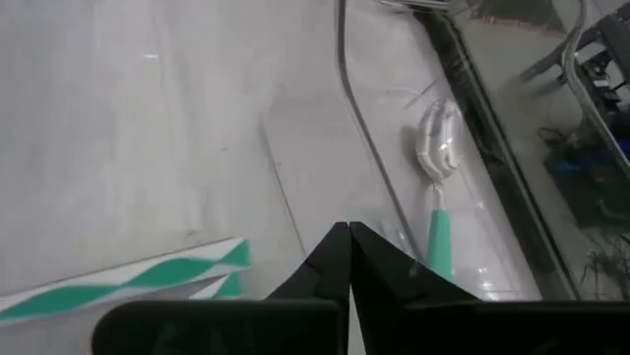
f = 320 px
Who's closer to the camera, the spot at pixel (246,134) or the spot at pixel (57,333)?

spot at pixel (57,333)

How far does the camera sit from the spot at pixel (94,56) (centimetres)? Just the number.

15.1

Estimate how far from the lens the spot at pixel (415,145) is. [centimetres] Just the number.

22.6

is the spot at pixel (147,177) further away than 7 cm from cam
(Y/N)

Y

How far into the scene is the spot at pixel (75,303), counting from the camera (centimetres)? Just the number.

10.8

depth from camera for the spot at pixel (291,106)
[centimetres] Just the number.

19.2

